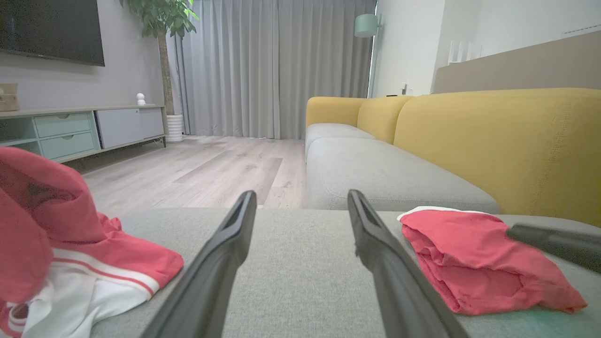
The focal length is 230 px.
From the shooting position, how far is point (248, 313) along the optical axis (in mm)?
235

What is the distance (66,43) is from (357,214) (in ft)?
9.12

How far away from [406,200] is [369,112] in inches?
73.09

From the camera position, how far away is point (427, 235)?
0.30 metres

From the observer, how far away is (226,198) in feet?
4.75

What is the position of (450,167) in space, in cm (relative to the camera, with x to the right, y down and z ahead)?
(65.9, -5.3, 99.6)

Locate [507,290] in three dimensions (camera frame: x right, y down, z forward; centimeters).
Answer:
(23.1, 12.5, 24.6)

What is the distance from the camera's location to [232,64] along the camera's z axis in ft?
11.53

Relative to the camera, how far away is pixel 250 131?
3.81 meters

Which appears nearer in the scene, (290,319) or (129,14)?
(290,319)

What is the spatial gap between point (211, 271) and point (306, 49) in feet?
12.94

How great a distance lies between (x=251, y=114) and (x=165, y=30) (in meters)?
1.53

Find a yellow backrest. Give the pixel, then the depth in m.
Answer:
(493, 136), 0.780 m

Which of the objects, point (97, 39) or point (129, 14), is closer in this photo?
point (97, 39)

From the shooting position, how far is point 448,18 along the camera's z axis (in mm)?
1630

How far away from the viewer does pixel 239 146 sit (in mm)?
3035

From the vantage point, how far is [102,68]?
220.9 centimetres

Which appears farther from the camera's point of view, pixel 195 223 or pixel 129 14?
pixel 129 14
